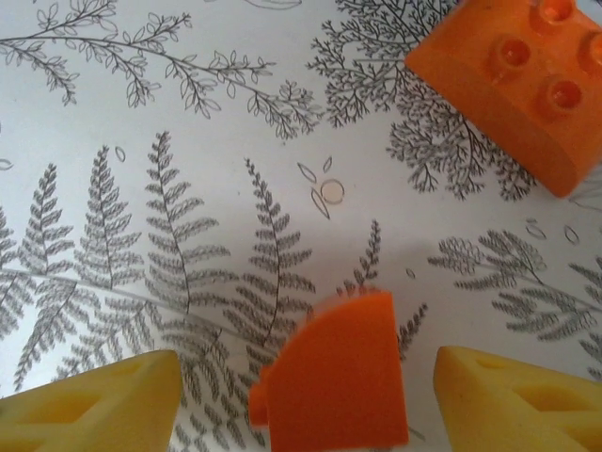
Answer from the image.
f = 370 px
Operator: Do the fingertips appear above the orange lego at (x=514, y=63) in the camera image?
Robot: No.
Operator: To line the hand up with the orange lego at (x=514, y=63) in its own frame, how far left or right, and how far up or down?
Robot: Right 5.5 cm, up 7.0 cm.
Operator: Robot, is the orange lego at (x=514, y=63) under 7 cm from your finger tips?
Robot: No.
